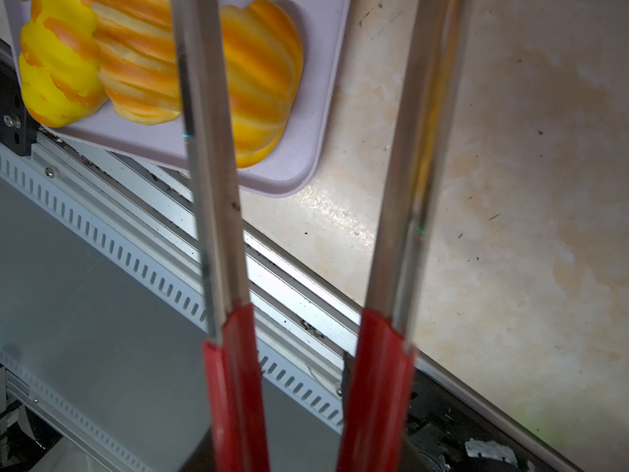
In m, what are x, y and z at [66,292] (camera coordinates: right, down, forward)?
(-0.313, 0.066, 0.319)

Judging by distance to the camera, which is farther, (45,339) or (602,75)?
(45,339)

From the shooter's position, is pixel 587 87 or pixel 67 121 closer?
pixel 587 87

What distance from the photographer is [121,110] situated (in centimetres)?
17.3

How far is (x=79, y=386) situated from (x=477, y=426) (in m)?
0.53

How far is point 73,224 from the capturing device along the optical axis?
10.71 inches

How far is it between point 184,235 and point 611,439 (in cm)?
37.6

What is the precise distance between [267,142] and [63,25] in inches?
5.89

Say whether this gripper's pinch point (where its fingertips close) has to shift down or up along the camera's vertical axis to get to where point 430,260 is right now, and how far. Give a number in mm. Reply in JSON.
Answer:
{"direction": "up", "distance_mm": 32}

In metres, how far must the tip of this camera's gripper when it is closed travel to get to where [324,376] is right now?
0.18

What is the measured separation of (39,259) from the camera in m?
0.31

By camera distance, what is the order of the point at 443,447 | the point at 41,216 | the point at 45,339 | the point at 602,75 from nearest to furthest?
the point at 602,75 < the point at 443,447 < the point at 41,216 < the point at 45,339

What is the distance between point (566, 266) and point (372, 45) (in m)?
0.18

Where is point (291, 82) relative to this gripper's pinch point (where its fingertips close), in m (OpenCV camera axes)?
(-0.008, -0.136, 0.062)

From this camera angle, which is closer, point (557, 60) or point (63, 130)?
point (557, 60)

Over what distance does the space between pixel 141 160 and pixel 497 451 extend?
35.2 centimetres

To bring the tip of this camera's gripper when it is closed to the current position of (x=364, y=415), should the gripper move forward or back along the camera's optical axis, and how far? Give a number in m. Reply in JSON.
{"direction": "back", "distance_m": 0.035}

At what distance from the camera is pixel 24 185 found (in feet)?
0.89

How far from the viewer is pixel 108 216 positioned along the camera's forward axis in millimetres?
256

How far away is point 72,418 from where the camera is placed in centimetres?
43.7

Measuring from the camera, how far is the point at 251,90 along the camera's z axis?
145 millimetres

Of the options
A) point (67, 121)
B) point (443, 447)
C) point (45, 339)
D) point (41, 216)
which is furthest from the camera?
point (45, 339)

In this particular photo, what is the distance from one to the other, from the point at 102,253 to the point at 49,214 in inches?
2.90

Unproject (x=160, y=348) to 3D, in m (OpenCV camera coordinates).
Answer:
(-0.184, 0.125, 0.309)

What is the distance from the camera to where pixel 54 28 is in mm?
161

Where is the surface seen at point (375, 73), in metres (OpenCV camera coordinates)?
(0.037, -0.094, 0.164)

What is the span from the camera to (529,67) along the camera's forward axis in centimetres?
14.6
